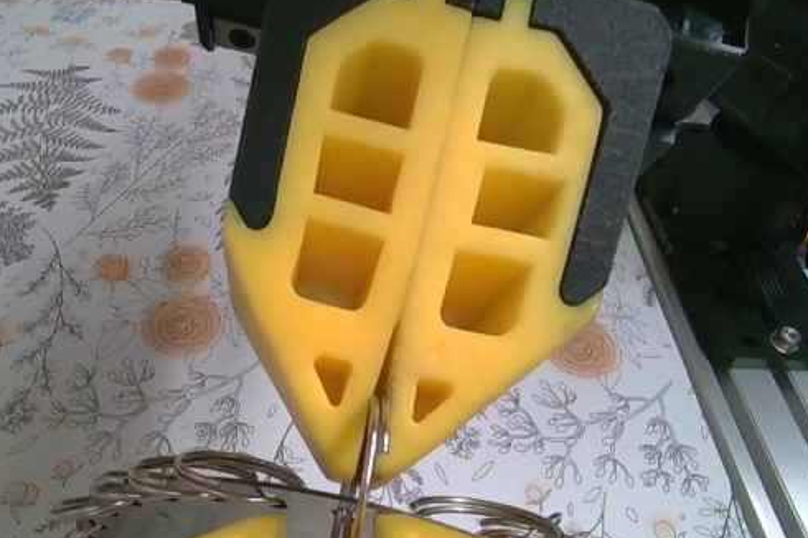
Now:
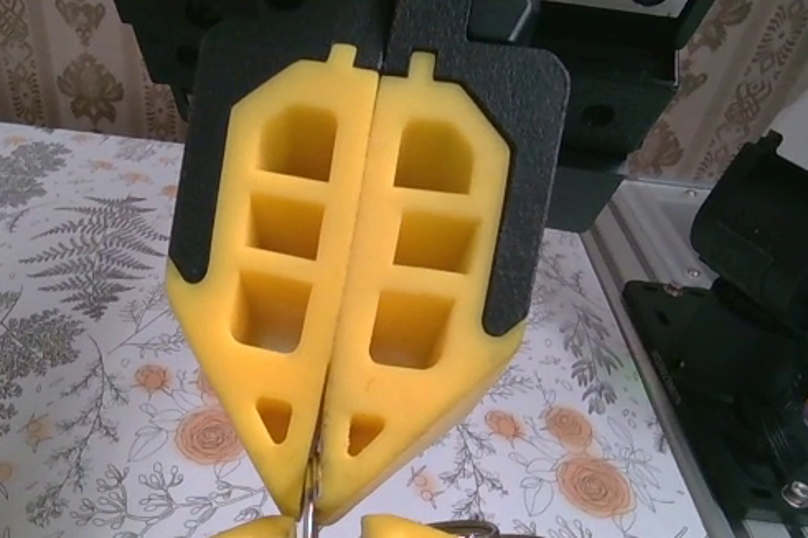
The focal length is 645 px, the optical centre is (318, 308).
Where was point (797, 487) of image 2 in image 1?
[786, 332]
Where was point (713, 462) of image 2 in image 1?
[702, 313]
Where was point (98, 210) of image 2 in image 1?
[38, 84]
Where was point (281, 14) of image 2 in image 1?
moved
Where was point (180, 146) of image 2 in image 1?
[126, 4]
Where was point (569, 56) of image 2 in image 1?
moved
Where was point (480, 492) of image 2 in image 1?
hidden
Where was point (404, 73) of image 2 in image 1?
moved
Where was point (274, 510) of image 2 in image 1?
[250, 397]
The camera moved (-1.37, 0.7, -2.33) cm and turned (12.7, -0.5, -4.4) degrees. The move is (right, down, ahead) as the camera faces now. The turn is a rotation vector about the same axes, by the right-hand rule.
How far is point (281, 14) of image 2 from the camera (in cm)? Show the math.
In image 1: it moved, so can't triangulate
Depth ≈ 9.6 cm
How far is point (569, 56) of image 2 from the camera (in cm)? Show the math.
In image 1: it moved, so can't triangulate
Depth ≈ 11.9 cm
